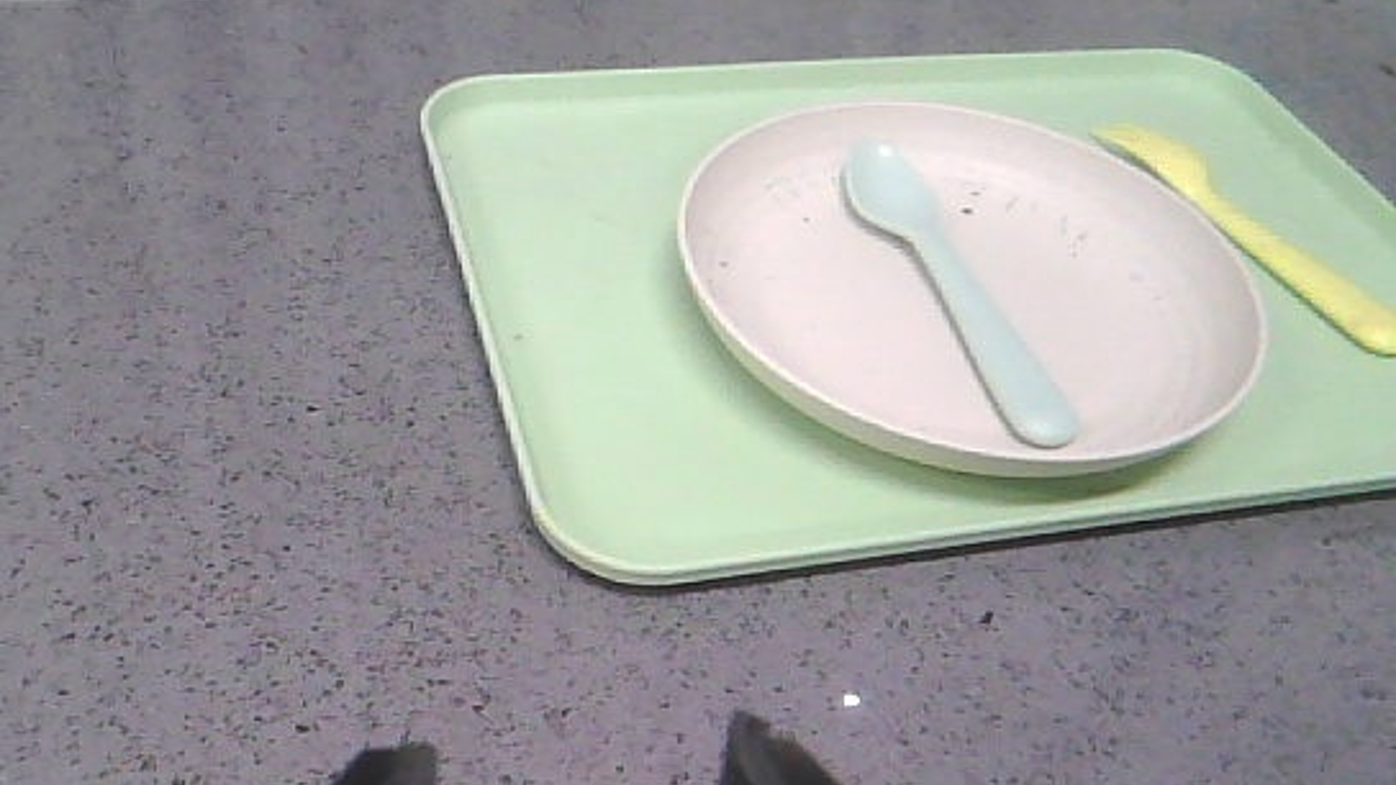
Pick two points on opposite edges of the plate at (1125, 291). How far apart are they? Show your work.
Physical size ≈ 19.2 cm
Edge pixels: (679, 218), (1259, 363)
Apparent size = √((1259 - 679)² + (363 - 218)²) = 598 px
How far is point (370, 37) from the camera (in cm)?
55.3
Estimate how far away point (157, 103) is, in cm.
50.4
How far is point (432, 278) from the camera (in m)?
0.445
